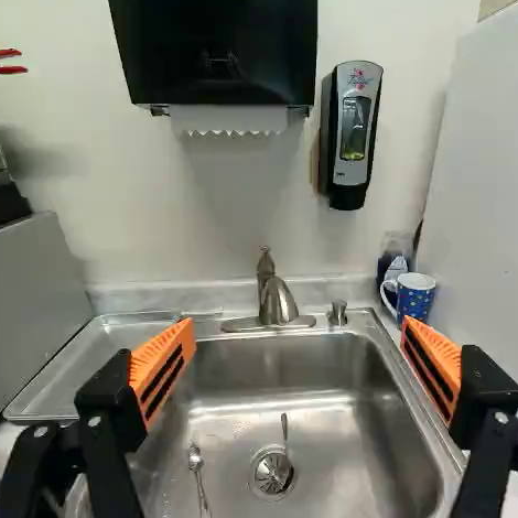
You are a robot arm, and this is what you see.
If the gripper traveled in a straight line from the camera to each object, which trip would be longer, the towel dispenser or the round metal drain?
The round metal drain
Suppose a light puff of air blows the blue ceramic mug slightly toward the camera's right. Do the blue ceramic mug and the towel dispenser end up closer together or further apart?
Further apart
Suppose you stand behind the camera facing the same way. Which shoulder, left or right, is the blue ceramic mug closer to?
Right
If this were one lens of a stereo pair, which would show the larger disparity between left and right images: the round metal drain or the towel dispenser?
The towel dispenser
